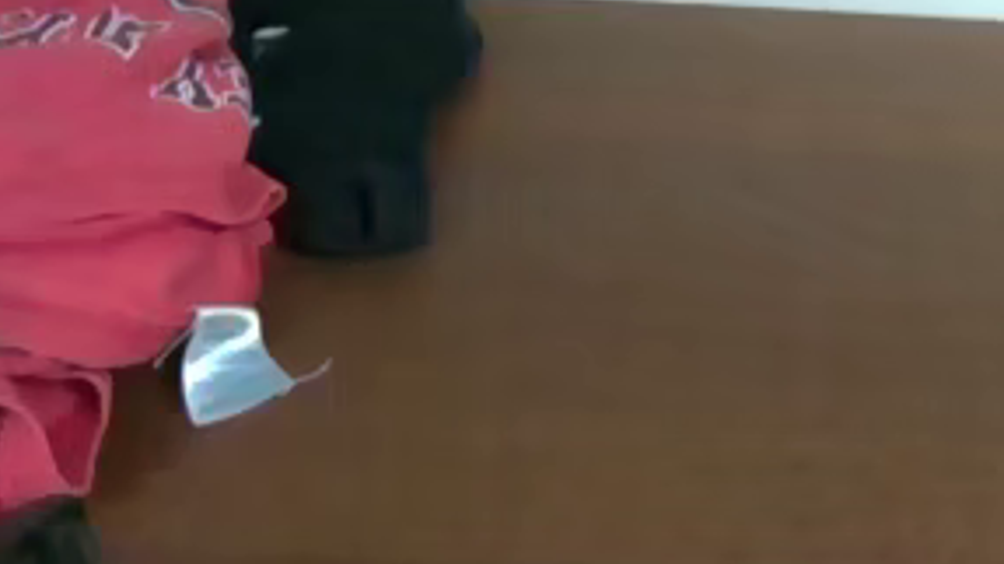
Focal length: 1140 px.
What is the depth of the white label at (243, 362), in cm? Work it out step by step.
True size ≈ 3.2 cm
Opposite edges: (219, 307), (261, 403)
Size in the image = √((261 - 219)² + (403 - 307)²) = 105 px
Distance = focal length · true size / size in the image = 1140 · 3.2 / 105 = 34.7 cm
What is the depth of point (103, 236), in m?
0.33
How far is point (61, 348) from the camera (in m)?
0.31
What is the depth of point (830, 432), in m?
0.34
